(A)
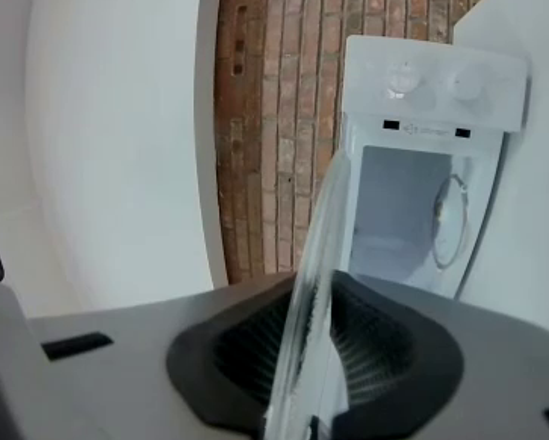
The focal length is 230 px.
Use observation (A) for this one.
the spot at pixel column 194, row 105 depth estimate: 577 millimeters
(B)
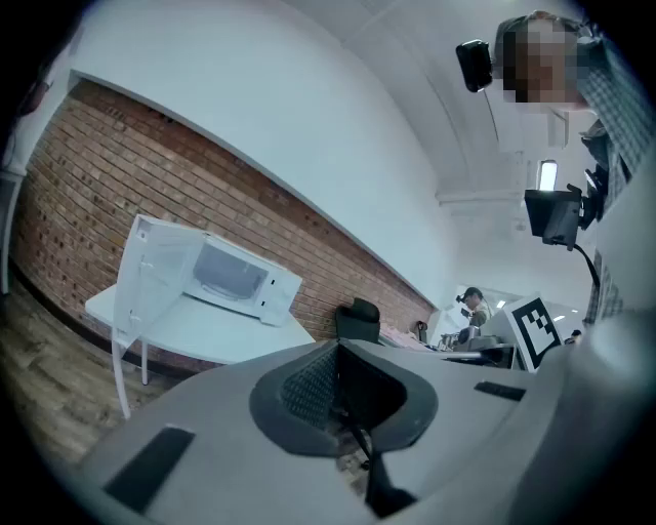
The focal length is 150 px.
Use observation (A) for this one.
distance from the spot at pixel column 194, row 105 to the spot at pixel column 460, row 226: 686 millimeters
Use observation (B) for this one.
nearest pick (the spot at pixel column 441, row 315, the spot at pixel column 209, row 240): the spot at pixel column 209, row 240
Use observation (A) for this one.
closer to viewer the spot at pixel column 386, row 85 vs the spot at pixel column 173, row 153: the spot at pixel column 386, row 85
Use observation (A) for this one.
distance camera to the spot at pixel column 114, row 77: 618 millimeters
